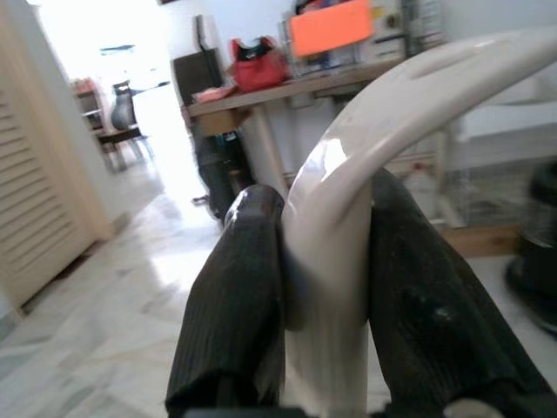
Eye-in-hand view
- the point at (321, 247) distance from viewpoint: 2.6 inches
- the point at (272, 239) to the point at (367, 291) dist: 0.9 inches
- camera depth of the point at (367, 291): 2.9 inches
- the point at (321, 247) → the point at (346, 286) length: 0.4 inches
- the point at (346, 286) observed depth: 2.8 inches
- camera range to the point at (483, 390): 3.2 inches
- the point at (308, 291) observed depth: 2.9 inches
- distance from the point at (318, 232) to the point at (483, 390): 2.3 inches
